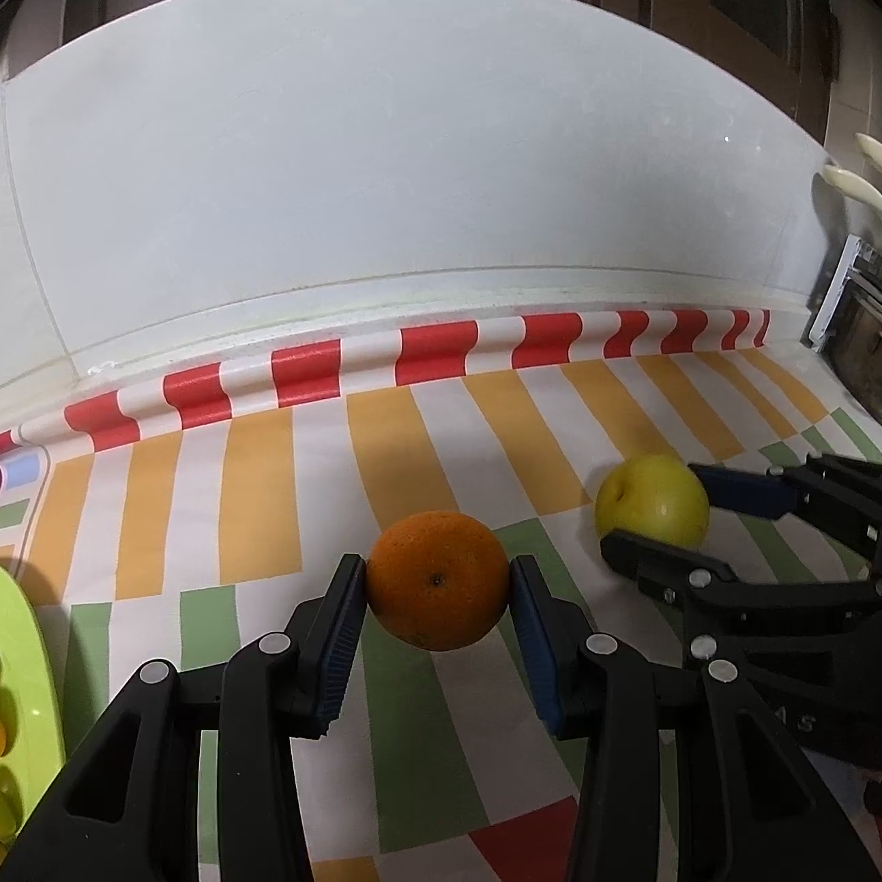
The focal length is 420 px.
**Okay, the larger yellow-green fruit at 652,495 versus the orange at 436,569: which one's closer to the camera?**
Depth-wise, of the larger yellow-green fruit at 652,495 and the orange at 436,569, the nearer is the orange.

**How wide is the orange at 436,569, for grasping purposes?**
In reality, the orange at 436,569 is 3.8cm wide.

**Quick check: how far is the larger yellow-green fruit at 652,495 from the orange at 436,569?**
Going straight from the larger yellow-green fruit at 652,495 to the orange at 436,569 covers 9.4cm.

